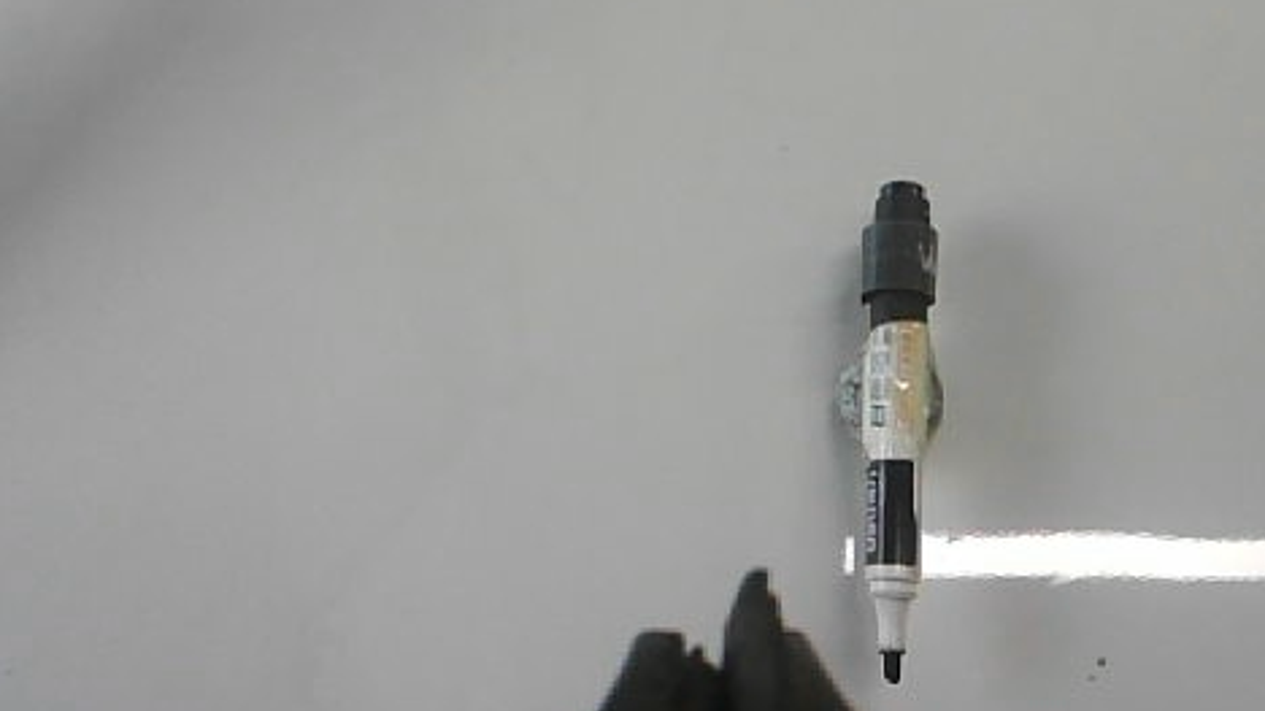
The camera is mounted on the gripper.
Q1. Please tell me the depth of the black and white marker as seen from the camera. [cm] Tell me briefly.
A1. 35.2 cm or so.

